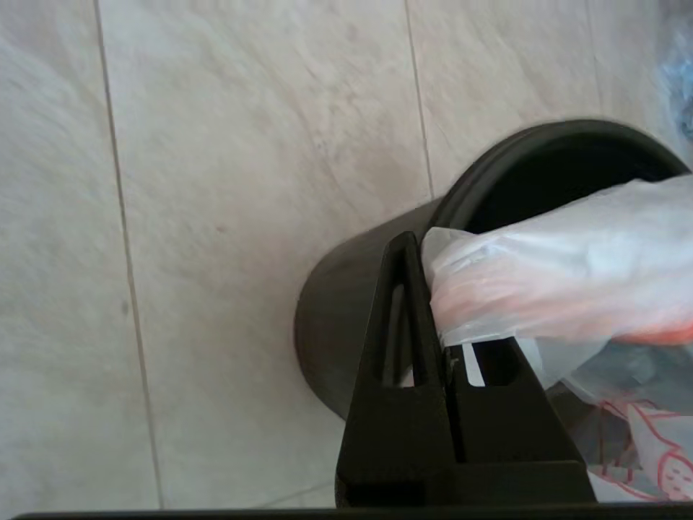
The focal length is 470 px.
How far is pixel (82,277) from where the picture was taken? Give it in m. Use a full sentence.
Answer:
From the viewpoint of this photo, pixel (82,277) is 0.384 m away.
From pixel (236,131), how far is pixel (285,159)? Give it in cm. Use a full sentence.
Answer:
Pixel (236,131) and pixel (285,159) sit about 5.0 cm from each other.
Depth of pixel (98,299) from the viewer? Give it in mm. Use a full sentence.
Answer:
From where the picture was taken, pixel (98,299) is about 387 mm away.
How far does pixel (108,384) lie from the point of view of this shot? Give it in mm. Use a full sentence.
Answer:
The camera sees pixel (108,384) at a depth of 386 mm.
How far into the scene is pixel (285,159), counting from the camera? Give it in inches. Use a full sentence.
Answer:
The distance from the camera to pixel (285,159) is 17.8 in.
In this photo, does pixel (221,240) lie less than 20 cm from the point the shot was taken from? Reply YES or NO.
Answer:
NO.
